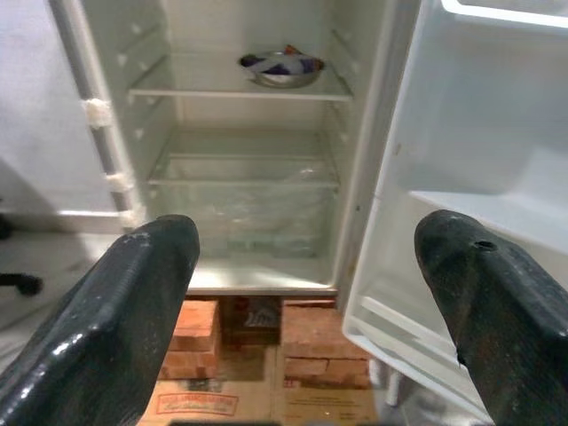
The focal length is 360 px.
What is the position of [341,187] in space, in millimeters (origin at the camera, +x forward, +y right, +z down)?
(714, 109, -55)

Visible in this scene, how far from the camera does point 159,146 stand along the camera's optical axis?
74.3 centimetres

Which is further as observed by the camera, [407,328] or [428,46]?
[407,328]

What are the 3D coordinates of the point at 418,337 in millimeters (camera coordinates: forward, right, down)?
(564, 207, 192)

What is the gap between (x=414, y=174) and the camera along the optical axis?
1.502 ft

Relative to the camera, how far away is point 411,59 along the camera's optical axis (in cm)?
39.0

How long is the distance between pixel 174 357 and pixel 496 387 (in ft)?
2.674

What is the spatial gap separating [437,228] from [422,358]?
0.556 meters

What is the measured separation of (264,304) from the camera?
1.002 metres

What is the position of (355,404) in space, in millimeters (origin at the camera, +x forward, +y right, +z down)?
(827, 159, 434)

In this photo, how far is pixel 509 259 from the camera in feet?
0.227

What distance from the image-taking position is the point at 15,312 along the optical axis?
95.8 cm

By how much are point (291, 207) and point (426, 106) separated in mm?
417

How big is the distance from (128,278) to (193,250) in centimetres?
3.5

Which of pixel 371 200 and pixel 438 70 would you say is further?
pixel 371 200

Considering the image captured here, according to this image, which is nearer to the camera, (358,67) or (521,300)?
(521,300)

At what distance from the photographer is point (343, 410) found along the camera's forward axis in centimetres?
81.5

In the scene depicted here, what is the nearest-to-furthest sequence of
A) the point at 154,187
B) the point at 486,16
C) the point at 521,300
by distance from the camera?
1. the point at 521,300
2. the point at 486,16
3. the point at 154,187

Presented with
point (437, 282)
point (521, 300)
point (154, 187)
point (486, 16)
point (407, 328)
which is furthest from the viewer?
point (154, 187)

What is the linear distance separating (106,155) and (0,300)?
737mm

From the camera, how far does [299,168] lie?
84.2cm

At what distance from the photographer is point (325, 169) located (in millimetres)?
820

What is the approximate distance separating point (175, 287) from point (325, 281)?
2.459 feet
